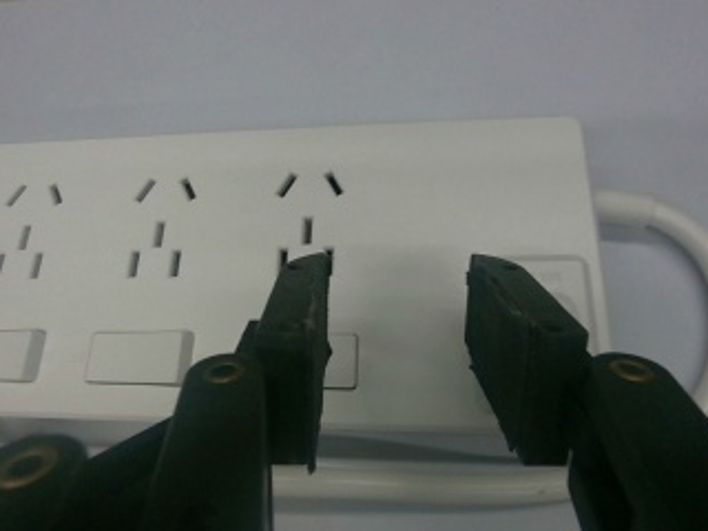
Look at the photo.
1. how far is the surface at [350, 47] from the power strip at [220, 222] in real life
0.092 meters
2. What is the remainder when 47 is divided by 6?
The remainder when 47 is divided by 6 is 5.
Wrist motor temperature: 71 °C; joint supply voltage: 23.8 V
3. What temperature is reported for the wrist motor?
The wrist motor temperature is reported as 71 °C.
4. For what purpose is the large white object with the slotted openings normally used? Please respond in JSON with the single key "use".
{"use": "supplying mains electricity to several plugged-in devices"}
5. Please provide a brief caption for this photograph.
Dark gripper above a white power strip
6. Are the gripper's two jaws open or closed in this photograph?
The gripper's two jaws are open, with a gap between them.
